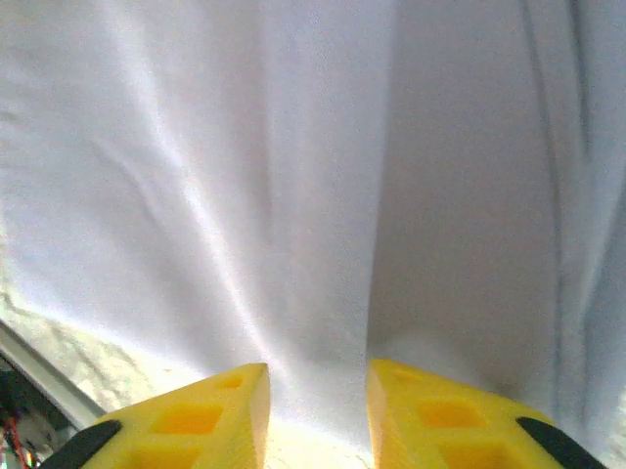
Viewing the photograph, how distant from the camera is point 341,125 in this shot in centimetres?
11.3

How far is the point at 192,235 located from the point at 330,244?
6.6 cm

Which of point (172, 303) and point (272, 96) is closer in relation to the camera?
point (272, 96)

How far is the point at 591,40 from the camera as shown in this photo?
3.12 inches

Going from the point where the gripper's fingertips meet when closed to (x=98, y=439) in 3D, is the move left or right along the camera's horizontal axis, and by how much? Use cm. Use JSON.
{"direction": "left", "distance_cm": 3.5}

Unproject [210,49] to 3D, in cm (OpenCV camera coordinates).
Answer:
(-3.6, -6.4, 13.1)

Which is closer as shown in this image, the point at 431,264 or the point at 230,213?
the point at 431,264

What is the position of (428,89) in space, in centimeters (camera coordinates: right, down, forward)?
(2.9, -3.8, 9.8)

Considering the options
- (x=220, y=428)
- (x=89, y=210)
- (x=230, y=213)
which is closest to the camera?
(x=220, y=428)

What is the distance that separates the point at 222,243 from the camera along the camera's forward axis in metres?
0.151

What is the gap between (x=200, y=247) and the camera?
15.9 cm

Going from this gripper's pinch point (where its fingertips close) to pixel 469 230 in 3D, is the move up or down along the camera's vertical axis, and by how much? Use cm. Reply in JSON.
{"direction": "up", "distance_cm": 3.7}

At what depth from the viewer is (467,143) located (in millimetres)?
96

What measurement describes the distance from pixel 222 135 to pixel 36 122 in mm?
136

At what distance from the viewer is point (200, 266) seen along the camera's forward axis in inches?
6.35

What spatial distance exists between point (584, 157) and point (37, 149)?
25.0cm

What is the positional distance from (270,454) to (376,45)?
16.6 cm

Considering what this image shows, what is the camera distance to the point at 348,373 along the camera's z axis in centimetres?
13.4

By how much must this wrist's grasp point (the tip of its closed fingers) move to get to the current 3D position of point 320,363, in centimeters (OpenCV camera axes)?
(0.1, 1.2, 4.6)

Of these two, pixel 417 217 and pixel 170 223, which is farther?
pixel 170 223

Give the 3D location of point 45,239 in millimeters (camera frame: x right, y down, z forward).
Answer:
(-164, 3, 231)

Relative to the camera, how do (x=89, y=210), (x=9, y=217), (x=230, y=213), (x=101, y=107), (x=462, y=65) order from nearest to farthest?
(x=462, y=65), (x=230, y=213), (x=101, y=107), (x=89, y=210), (x=9, y=217)

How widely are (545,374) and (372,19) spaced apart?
10.5 cm

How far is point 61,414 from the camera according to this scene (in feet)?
0.917

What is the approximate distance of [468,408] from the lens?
70mm

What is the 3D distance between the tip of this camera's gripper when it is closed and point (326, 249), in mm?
45

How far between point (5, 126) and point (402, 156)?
24.1 centimetres
